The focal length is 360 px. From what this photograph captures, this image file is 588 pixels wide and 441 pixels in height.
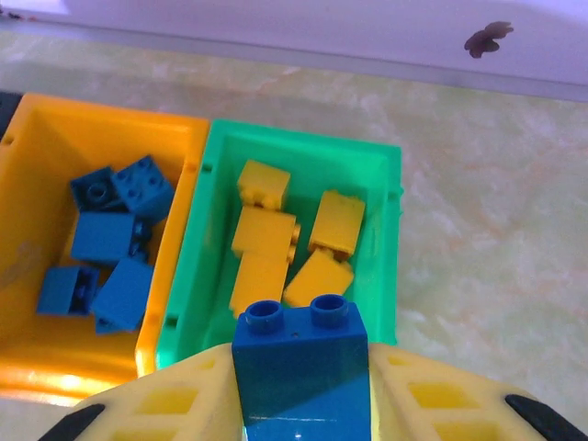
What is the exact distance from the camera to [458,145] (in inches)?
12.40

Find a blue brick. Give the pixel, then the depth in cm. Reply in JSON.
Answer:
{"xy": [299, 354], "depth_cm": 8.1}

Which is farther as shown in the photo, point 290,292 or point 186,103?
point 186,103

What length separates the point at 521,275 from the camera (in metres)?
0.28

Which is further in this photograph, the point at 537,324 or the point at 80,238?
the point at 537,324

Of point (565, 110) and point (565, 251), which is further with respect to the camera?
point (565, 110)

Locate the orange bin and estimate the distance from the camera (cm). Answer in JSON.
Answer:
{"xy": [38, 139], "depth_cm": 22.7}

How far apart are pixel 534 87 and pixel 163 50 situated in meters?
0.37

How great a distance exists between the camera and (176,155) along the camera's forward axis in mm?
251

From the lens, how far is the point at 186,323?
0.19 m

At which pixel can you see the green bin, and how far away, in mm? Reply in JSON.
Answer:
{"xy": [390, 230], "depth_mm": 207}

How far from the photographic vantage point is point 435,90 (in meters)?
0.33

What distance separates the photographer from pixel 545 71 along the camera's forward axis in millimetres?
351

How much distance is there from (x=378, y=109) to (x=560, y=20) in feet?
0.55

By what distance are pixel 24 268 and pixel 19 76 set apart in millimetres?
199

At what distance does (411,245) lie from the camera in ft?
0.93

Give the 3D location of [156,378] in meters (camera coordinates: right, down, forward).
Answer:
(-0.029, 0.033, 0.074)

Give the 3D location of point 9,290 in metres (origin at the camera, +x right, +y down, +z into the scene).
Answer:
(-0.180, 0.044, 0.221)

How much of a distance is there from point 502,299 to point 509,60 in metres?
0.23

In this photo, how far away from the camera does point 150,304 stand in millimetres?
187
